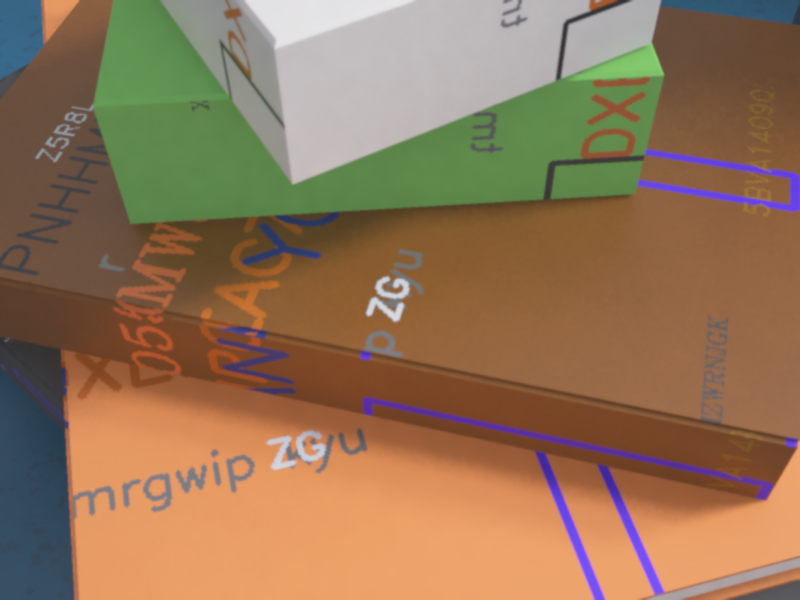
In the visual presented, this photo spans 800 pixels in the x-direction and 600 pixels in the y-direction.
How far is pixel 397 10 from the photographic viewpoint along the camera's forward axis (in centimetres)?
14.5

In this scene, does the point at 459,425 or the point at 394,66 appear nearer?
the point at 394,66

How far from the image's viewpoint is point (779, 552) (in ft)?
0.571

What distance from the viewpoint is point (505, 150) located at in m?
0.190

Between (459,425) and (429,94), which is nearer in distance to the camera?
(429,94)

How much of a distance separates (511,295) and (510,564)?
4.9 cm

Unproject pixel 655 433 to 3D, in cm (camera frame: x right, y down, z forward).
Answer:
(4.5, 2.4, 17.3)

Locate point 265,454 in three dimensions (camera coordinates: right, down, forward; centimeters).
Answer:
(-2.6, 3.0, 18.8)

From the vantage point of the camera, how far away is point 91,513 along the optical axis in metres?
0.180

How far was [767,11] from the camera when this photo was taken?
33.6 cm

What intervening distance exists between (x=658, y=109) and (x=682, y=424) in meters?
0.082

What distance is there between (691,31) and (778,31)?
0.021 m

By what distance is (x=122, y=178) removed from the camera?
0.617 feet

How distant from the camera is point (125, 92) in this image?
0.176 meters

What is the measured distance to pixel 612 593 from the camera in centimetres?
17.0

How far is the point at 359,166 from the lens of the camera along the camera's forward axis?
0.190 meters

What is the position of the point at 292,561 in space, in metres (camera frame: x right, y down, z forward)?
(-0.019, 0.046, 0.174)

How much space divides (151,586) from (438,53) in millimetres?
103

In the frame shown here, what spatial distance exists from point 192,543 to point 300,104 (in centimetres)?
8.2

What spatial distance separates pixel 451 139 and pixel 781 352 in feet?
0.236

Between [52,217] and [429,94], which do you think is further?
[52,217]
